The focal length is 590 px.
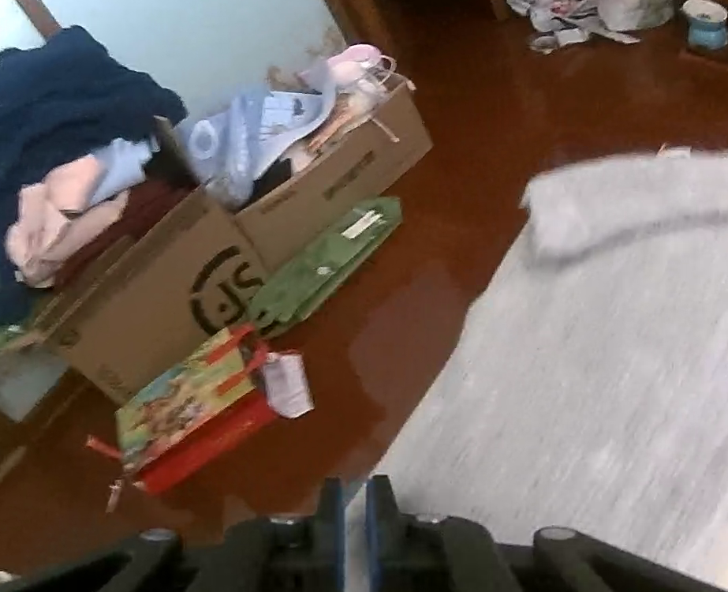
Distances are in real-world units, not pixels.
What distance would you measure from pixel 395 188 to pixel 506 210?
288 mm

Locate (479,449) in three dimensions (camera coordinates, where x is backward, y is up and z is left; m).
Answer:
(-0.156, -0.042, -0.032)

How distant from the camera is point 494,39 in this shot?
1.68 metres

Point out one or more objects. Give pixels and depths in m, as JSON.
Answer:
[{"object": "green flat pack", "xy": [328, 265], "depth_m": 1.181}, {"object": "colourful box", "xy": [194, 415], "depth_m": 0.984}, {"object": "grey garment", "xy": [675, 320], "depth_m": 0.150}]

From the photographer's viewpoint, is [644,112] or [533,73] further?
[533,73]

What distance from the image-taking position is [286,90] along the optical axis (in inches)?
56.11

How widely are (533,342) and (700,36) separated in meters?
1.55

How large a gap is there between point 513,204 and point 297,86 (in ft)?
2.07

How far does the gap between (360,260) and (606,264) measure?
1020mm

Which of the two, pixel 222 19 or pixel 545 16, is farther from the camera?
pixel 545 16

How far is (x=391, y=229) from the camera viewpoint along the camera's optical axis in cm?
122.9

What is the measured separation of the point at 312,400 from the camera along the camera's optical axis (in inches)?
40.25

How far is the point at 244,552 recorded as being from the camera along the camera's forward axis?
0.255 ft

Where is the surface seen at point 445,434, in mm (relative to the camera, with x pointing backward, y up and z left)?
(-167, -40, -24)

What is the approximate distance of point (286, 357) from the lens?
3.503 feet

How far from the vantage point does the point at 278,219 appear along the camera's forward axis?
3.817 ft

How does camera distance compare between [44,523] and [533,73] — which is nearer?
[44,523]

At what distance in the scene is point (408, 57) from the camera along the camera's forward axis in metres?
1.81
